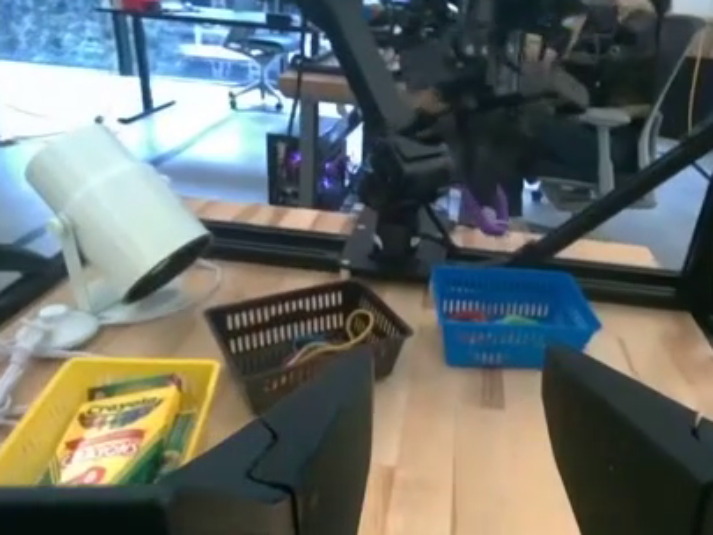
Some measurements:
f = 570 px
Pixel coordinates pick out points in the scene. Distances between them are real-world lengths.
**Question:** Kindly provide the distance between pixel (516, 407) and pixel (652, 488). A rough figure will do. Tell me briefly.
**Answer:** Somewhere around 45 centimeters.

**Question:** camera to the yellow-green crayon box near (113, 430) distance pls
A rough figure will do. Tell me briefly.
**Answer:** Close to 40 centimeters.

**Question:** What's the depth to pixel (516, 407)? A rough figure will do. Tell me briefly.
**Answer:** 49 centimeters, roughly.

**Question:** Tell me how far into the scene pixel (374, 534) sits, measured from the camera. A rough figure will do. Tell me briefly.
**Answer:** About 38 centimeters.

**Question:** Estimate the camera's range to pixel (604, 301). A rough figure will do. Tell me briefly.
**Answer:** Looks like 66 centimeters.

